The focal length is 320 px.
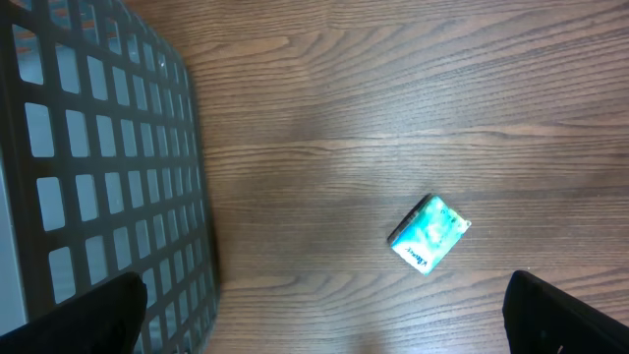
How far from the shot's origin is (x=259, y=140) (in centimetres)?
37.7

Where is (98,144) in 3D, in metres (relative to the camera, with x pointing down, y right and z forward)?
(-0.019, -0.124, 0.181)

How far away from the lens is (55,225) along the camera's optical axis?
0.14m

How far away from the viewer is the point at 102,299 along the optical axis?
7.1 cm

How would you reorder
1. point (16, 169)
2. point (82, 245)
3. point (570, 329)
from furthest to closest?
point (82, 245), point (16, 169), point (570, 329)

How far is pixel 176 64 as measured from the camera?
31.9 centimetres

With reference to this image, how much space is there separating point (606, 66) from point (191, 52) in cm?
45.6

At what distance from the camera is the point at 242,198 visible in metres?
0.39

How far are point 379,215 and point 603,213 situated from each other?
240 mm

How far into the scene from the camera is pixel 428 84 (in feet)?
1.15

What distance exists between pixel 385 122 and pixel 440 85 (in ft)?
0.23

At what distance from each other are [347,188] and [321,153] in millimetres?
50

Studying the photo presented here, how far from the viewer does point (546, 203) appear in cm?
34.8

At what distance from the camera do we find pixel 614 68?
330mm

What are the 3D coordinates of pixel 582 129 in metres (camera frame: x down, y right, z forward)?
(-0.052, 0.285, 0.338)

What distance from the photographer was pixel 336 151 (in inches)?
14.51

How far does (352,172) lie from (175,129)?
19.1 centimetres

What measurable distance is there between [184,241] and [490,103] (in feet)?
1.13

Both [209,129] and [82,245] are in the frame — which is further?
[209,129]

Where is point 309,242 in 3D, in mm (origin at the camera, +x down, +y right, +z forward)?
(76, -8, 380)

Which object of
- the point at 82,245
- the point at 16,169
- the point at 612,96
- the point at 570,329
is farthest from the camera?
the point at 612,96

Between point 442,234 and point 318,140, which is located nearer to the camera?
point 442,234
